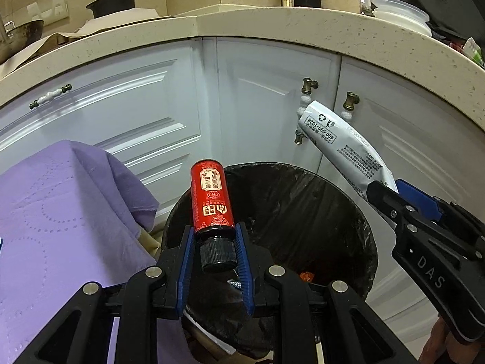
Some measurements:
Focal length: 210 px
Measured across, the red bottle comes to 2.2 centimeters.
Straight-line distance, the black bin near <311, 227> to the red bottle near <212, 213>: 26.2 centimeters.
